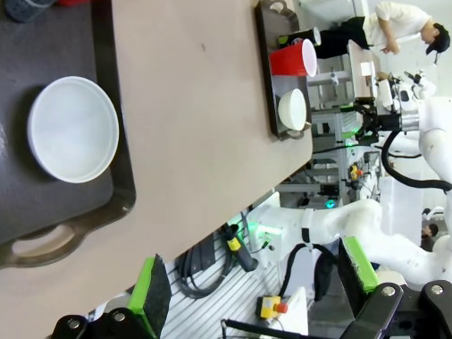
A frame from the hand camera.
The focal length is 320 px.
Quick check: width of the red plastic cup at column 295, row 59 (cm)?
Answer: 7.9 cm
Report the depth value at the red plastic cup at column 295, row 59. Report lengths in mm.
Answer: 802 mm
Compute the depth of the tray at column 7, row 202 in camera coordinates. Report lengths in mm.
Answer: 290 mm
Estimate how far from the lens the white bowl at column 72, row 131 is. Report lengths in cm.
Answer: 36.1 cm
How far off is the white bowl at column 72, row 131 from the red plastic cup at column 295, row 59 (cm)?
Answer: 59.6 cm
